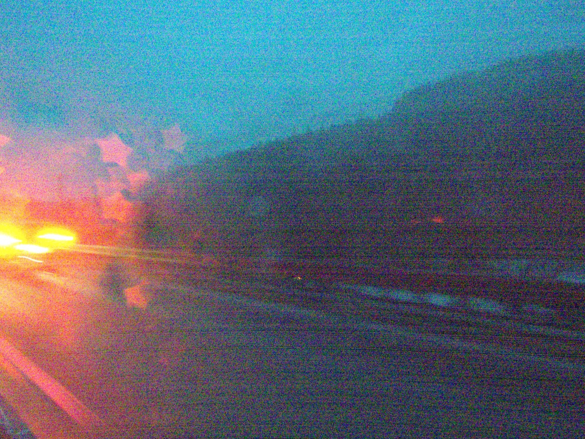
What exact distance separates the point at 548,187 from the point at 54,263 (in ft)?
314

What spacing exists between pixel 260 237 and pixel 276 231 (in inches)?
79.3

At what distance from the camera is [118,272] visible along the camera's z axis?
11.0m

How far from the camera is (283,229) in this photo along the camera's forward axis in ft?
91.4

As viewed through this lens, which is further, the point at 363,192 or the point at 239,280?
the point at 363,192

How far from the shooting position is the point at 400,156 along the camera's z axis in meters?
57.5

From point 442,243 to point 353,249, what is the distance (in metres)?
5.24

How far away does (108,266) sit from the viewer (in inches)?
444

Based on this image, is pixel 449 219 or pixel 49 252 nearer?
pixel 49 252

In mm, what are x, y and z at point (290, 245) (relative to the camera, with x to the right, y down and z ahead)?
(-152, 1888, 27552)

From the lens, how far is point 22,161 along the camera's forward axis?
351cm

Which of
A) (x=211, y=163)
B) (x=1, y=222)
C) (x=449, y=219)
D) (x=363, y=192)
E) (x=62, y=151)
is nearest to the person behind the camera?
(x=211, y=163)

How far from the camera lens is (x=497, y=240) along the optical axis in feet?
60.9

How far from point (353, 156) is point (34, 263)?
54.9 meters

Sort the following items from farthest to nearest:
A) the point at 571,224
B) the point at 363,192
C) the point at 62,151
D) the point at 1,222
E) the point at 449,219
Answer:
the point at 571,224, the point at 363,192, the point at 449,219, the point at 1,222, the point at 62,151

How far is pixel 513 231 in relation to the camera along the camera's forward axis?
760 inches

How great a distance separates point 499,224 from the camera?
63.0 ft

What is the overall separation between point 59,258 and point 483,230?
18.9 meters

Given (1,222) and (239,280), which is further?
(239,280)

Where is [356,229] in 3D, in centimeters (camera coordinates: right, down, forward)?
(417, 65, 2397)

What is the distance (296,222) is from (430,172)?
34974 mm

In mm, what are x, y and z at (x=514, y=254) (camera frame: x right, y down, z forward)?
(11665, 1792, 19510)

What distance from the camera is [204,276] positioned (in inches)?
980
